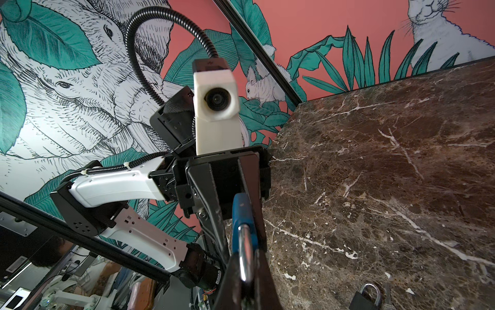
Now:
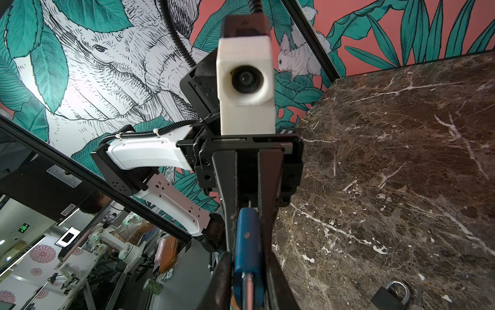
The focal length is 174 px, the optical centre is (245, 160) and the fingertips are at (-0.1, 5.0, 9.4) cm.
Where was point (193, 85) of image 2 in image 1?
[162, 120]
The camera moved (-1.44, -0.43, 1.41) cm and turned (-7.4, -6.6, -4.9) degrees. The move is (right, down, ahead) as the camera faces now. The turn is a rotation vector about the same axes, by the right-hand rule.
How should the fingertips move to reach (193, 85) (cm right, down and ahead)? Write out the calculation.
In image 1: (162, 120)
Lens distortion: small
With the camera's turn undone = (162, 120) rotated by (7.4, 6.6, 4.9) degrees = (187, 92)
Disparity in y = 92 − 85 = 7 px, too small to triangulate
Depth ≈ 20.3 cm
Right of the camera ≈ -6.1 cm
Down from the camera ≈ -8.3 cm
From the fingertips = (right, down, depth) − fingertips = (-6.1, -8.3, 20.3) − (-0.1, 5.0, 9.4) = (-6.0, -13.3, 10.9) cm
If I closed now, would that point be between the fingertips? no
